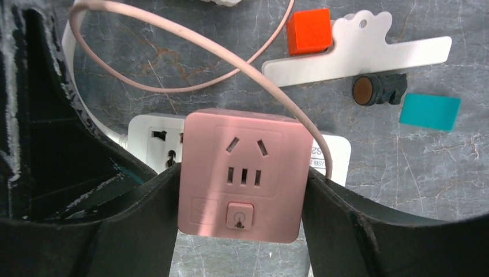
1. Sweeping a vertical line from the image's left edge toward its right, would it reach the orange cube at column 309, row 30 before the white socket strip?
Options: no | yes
no
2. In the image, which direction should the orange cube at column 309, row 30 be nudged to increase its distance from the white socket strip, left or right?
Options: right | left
right
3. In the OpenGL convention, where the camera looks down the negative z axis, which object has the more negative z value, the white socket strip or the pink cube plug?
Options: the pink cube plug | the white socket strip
the white socket strip
